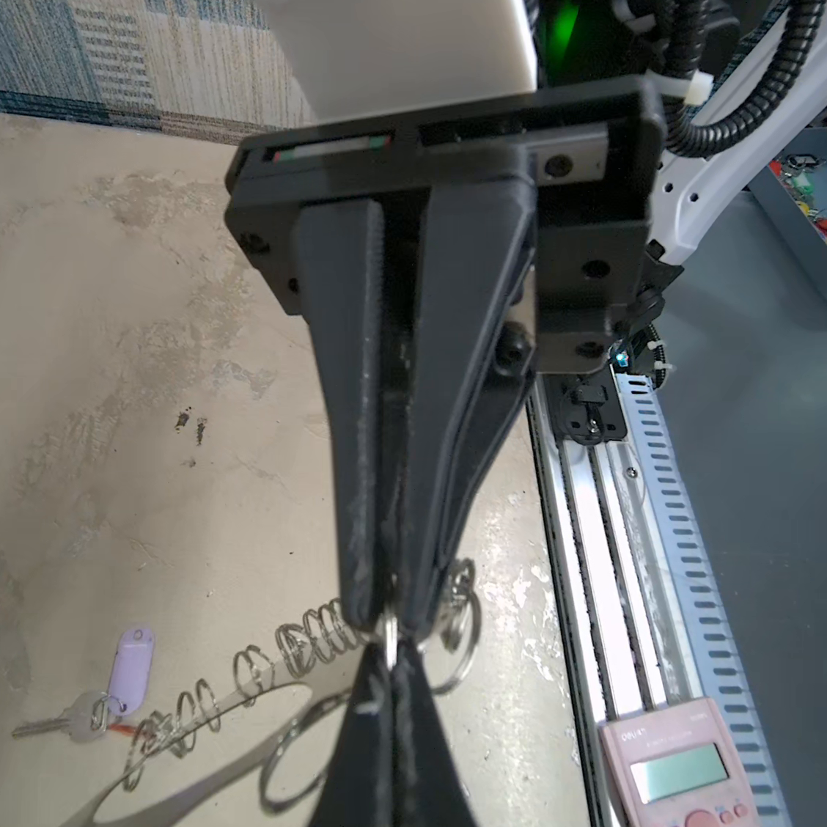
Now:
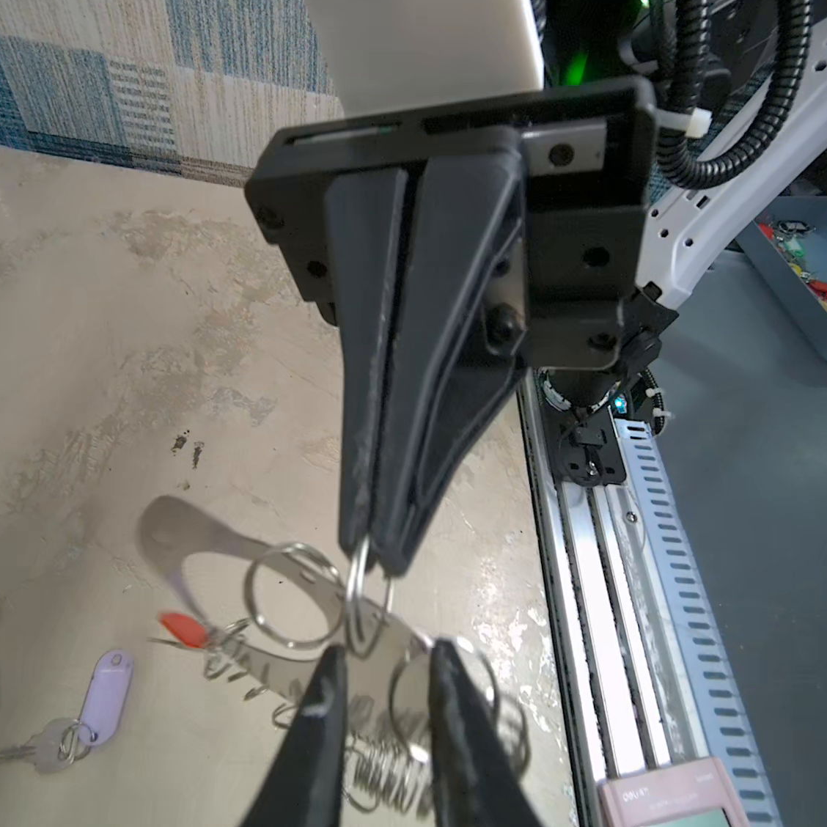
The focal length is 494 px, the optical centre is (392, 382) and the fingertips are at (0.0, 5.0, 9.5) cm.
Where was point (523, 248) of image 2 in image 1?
[534, 274]
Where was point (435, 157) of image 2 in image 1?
[437, 186]
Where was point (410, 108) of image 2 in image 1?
[387, 114]
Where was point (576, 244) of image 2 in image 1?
[577, 256]
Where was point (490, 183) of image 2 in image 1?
[504, 220]
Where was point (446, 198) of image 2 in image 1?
[453, 239]
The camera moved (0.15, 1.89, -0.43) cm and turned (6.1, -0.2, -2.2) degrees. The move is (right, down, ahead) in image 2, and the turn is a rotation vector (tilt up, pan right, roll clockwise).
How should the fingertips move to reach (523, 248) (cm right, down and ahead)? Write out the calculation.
Same point in image 1: (534, 274)
Lens distortion: small
Without the rotation = (534, 274) rotated by (-6.1, 0.2, 2.2) degrees = (536, 333)
Parallax in y = 333 − 248 = 85 px
Pixels from centre = 333 − 382 = -49 px
Depth = (focal length × move down − pixels from centre × move ahead) ÷ parallax = (494 × 1.89 − (-49) × (-0.43)) ÷ 85 = (933.66 − 21.07) ÷ 85 = 912.59 ÷ 85 = 10.7 cm
Right of the camera ≈ 2.8 cm
Down from the camera ≈ -2.7 cm
Offset = (right, down, depth) − fingertips = (2.8, -2.7, 10.7) − (0.0, 5.0, 9.5) = (2.8, -7.7, 1.2) cm
Is that point where the fingertips would close? no
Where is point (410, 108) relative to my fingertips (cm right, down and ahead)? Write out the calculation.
Same point in image 1: (387, 114)
Lens distortion: small
Without the rotation = (387, 114) rotated by (-6.1, 0.2, 2.2) degrees = (398, 179)
Parallax in y = 179 − 108 = 71 px
Pixels from centre = 179 − 382 = -203 px
Depth = (focal length × move down − pixels from centre × move ahead) ÷ parallax = (494 × 1.89 − (-203) × (-0.43)) ÷ 71 = (933.66 − 87.29) ÷ 71 = 846.37 ÷ 71 = 11.9 cm
Right of the camera ≈ 0.4 cm
Down from the camera ≈ -6.2 cm
Offset = (right, down, depth) − fingertips = (0.4, -6.2, 11.9) − (0.0, 5.0, 9.5) = (0.4, -11.2, 2.4) cm
Is that point where the fingertips would close? no
